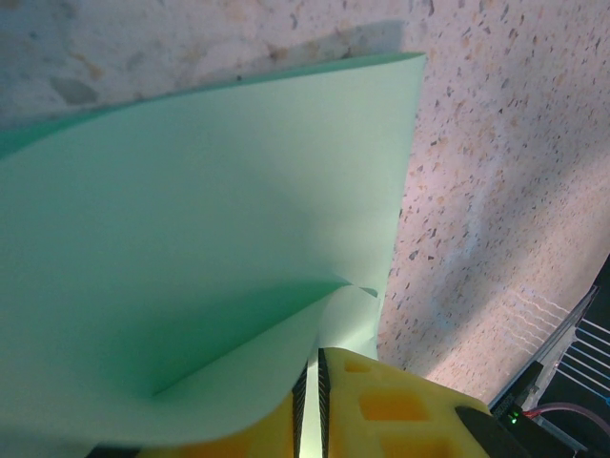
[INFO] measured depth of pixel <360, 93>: 6.6cm.
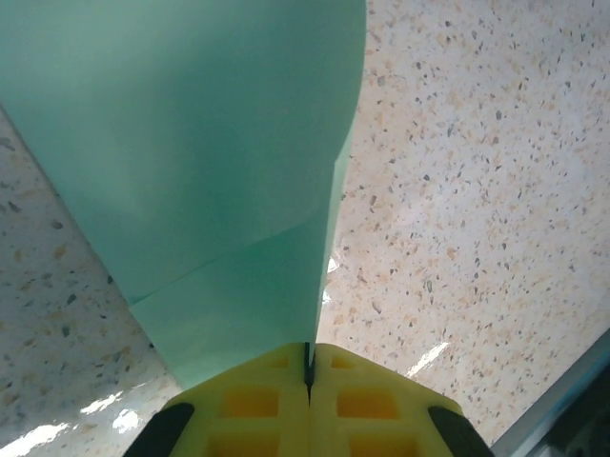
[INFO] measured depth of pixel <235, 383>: 7.0cm.
